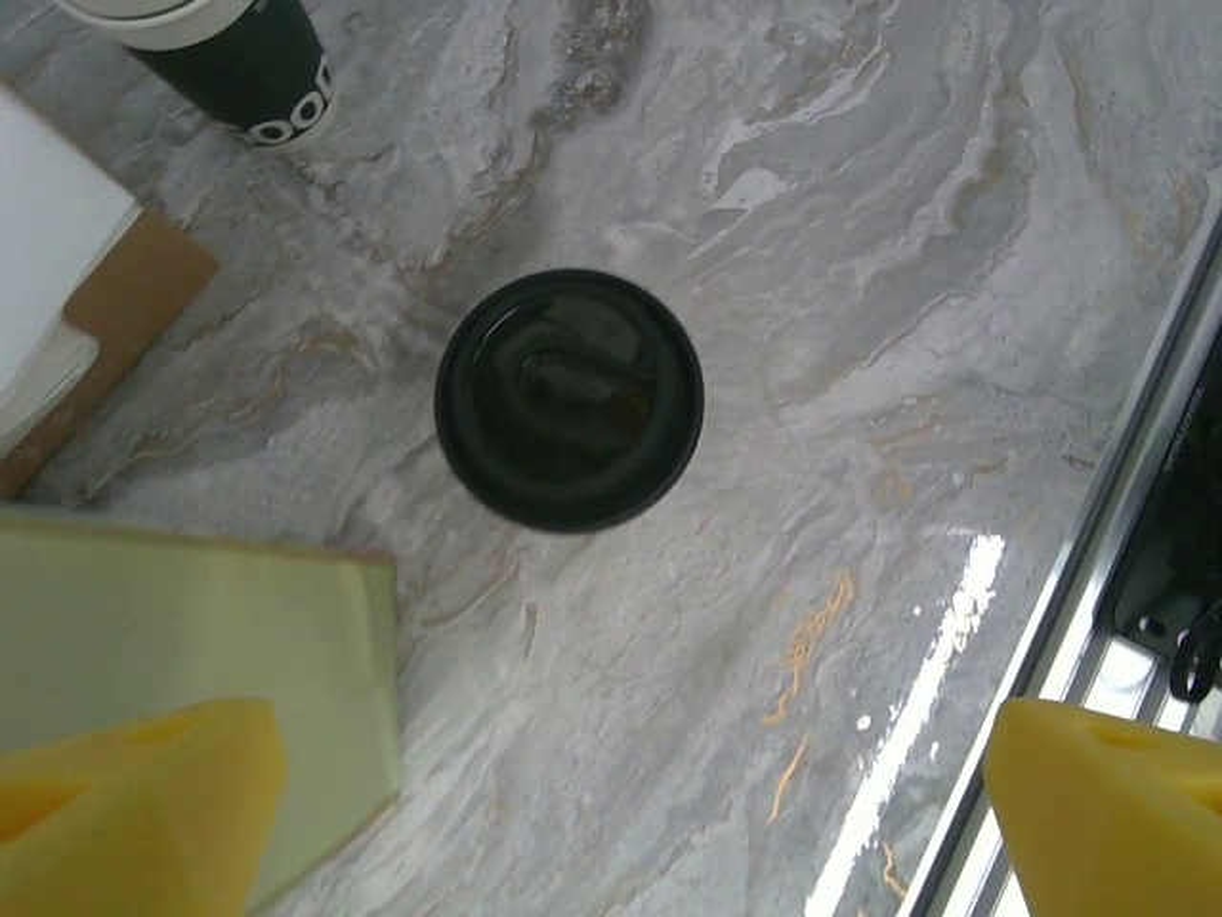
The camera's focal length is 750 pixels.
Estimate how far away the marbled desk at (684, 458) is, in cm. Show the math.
Actual span ≈ 50.2 cm
Edge pixels: (56, 458), (1098, 458)
Span in pixels = 1098 - 56 = 1042 px
Distance = focal length · actual span / span in pixels = 750 · 50.2 / 1042 = 36.1 cm
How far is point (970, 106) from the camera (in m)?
0.374
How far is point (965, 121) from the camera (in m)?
0.372
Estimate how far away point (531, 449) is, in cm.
23.3
